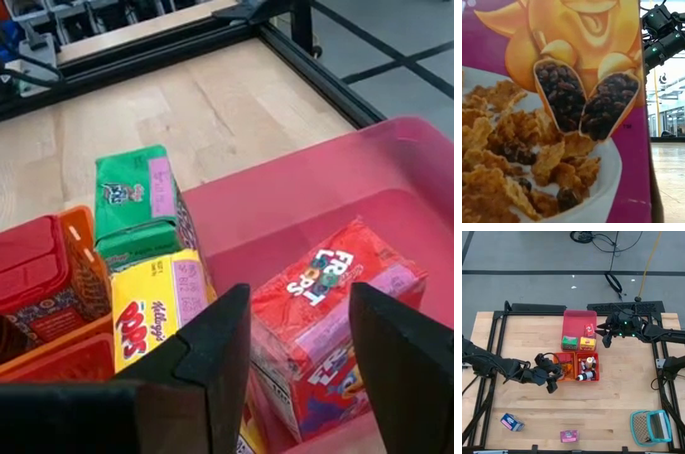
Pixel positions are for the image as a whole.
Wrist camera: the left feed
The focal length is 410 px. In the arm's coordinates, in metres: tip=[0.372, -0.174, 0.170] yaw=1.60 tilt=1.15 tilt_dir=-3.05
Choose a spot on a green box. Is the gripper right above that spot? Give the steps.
Green box: pixel (138, 190)
Going straight down, the gripper lands at: (309, 377)
Error right in the picture ≈ -0.081 m
Error up in the picture ≈ 0.105 m
Picture right, in the arm's axes = (cos(yaw), sin(yaw)) = (cos(1.60), sin(1.60)) = (-0.029, 1.000)
Picture up, in the arm's axes = (-sin(yaw), cos(yaw)) = (-1.000, -0.029)
Move = error right × picture right + error up × picture up = -0.081 × (-0.029, 1.000) + 0.105 × (-1.000, -0.029) = (-0.103, -0.084) m
Goal = tip + move = (0.372, -0.174) + (-0.103, -0.084) = (0.269, -0.258) m
Length of the move = √((-0.103)² + (-0.084)²) = 0.133 m
Lined up (within 0.02 m)? 0.133 ≥ 0.02, so no
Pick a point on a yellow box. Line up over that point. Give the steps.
Yellow box: pixel (156, 314)
Going straight down, the gripper lands at: (309, 377)
Error right in the picture ≈ -0.055 m
Error up in the picture ≈ 0.024 m
Picture right, in the arm's axes = (cos(yaw), sin(yaw)) = (cos(1.60), sin(1.60)) = (-0.029, 1.000)
Picture up, in the arm's axes = (-sin(yaw), cos(yaw)) = (-1.000, -0.029)
Move = error right × picture right + error up × picture up = -0.055 × (-0.029, 1.000) + 0.024 × (-1.000, -0.029) = (-0.022, -0.056) m
Goal = tip + move = (0.372, -0.174) + (-0.022, -0.056) = (0.350, -0.230) m
Length of the move = √((-0.022)² + (-0.056)²) = 0.060 m
Lined up before moving (within 0.02 m)? 0.060 ≥ 0.02, so no
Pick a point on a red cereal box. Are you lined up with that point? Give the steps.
Red cereal box: pixel (338, 297)
Going straight down, the gripper lands at: (309, 377)
Error right in the picture ≈ 0.014 m
Error up in the picture ≈ 0.028 m
Picture right, in the arm's axes = (cos(yaw), sin(yaw)) = (cos(1.60), sin(1.60)) = (-0.029, 1.000)
Picture up, in the arm's axes = (-sin(yaw), cos(yaw)) = (-1.000, -0.029)
Move = error right × picture right + error up × picture up = 0.014 × (-0.029, 1.000) + 0.028 × (-1.000, -0.029) = (-0.028, 0.013) m
Goal = tip + move = (0.372, -0.174) + (-0.028, 0.013) = (0.344, -0.161) m
Length of the move = √((-0.028)² + 0.013²) = 0.031 m
Lined up (within 0.02 m)? 0.031 ≥ 0.02, so no
